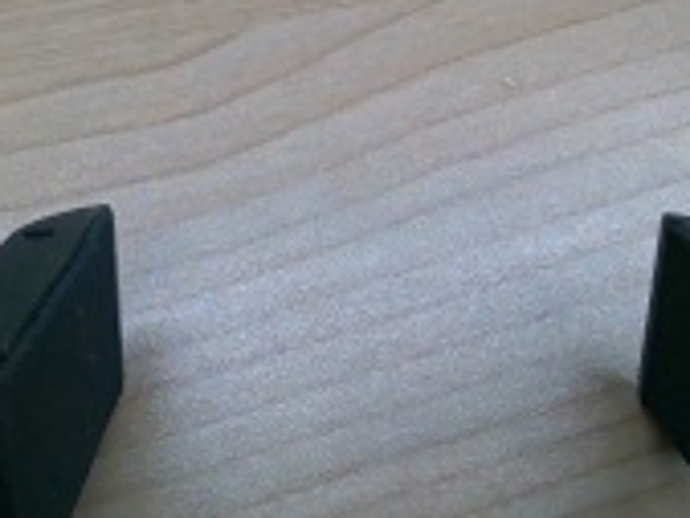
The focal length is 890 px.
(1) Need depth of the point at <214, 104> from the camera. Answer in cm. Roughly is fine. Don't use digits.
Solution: Thirteen centimetres
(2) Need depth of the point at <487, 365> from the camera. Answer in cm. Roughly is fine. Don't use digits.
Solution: Twelve centimetres
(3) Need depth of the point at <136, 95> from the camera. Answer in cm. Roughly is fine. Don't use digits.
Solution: Thirteen centimetres
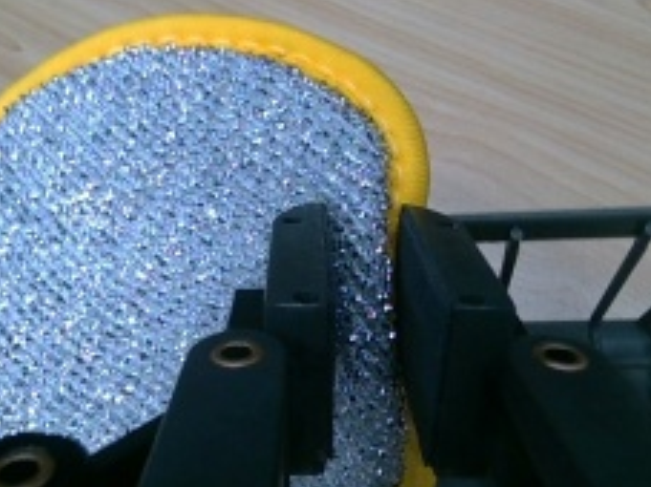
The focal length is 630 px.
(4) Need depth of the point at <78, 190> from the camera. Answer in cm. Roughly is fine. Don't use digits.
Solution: Twelve centimetres
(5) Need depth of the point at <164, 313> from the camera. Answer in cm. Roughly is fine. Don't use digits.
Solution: Ten centimetres
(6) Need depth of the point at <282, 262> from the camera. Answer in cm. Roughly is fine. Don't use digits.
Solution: Eight centimetres
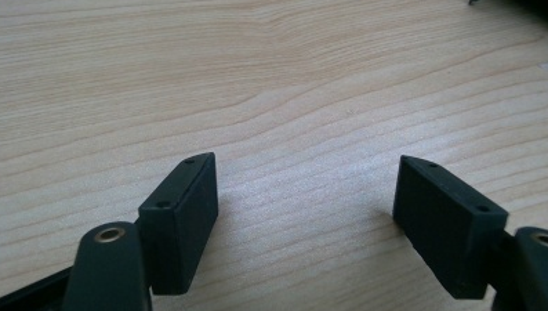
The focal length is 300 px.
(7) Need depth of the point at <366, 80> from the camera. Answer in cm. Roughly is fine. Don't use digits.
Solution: Fourteen centimetres
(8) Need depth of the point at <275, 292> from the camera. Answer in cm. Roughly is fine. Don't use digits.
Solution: Ten centimetres
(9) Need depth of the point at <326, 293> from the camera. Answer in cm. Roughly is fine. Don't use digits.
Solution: Ten centimetres
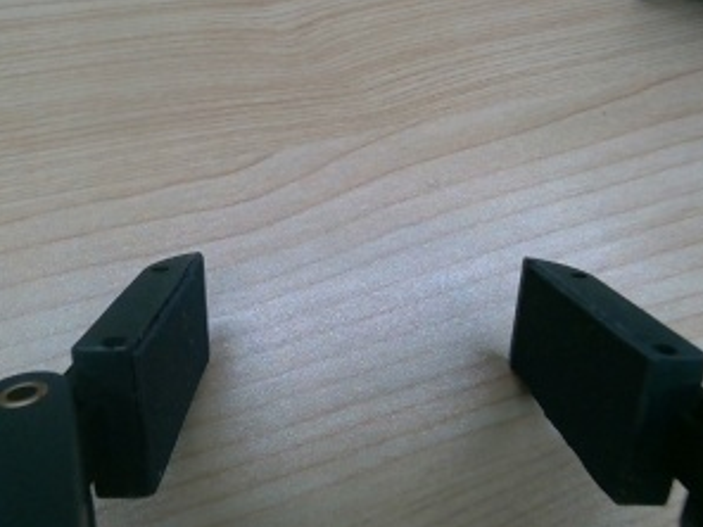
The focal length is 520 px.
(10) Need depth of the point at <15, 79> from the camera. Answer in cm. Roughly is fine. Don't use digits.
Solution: Fourteen centimetres
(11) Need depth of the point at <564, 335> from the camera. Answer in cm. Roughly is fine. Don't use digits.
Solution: Eight centimetres
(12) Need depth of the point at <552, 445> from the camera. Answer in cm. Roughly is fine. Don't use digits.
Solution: Eleven centimetres
